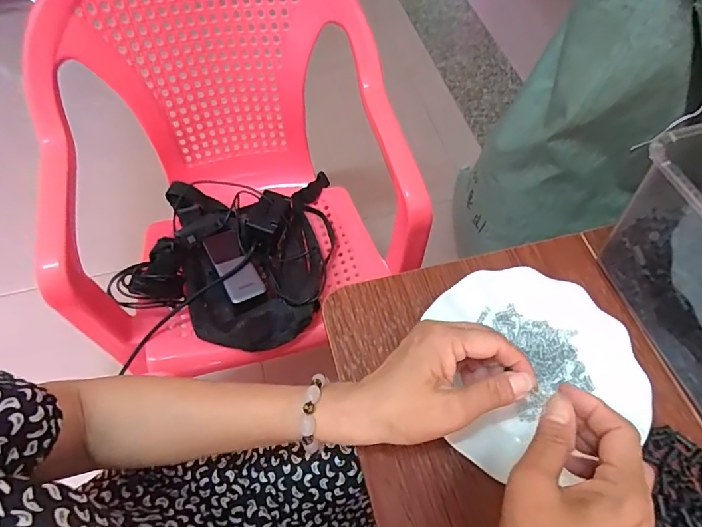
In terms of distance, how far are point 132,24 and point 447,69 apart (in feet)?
3.555

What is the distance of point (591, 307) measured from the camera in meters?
0.406

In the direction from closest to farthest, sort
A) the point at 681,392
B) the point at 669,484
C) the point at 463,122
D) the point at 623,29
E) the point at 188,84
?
the point at 669,484, the point at 681,392, the point at 623,29, the point at 188,84, the point at 463,122

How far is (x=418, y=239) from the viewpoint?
594 mm

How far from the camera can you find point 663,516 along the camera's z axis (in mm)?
336

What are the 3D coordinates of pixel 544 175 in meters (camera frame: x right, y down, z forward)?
(0.315, -0.142, 0.717)

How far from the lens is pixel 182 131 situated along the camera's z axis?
682 mm

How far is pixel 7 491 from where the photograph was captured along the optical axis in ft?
0.707

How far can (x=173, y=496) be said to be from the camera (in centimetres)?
42.6

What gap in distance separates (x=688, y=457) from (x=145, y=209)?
2.730ft

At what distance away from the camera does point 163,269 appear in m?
0.651

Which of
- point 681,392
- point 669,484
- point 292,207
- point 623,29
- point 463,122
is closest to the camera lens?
point 669,484

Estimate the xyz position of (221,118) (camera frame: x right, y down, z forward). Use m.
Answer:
(-0.208, -0.232, 0.710)

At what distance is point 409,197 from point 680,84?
1.248 ft

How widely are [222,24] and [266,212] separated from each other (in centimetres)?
26.8

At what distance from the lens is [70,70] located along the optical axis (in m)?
0.577

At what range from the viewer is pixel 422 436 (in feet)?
0.936

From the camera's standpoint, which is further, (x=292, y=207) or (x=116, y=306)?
(x=292, y=207)

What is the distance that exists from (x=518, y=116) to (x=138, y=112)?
59.1 cm

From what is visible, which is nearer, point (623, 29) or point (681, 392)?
point (681, 392)

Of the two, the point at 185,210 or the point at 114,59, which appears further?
the point at 185,210

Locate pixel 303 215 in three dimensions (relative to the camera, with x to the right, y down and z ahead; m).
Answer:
(-0.081, -0.081, 0.751)

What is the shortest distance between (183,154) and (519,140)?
55.1cm
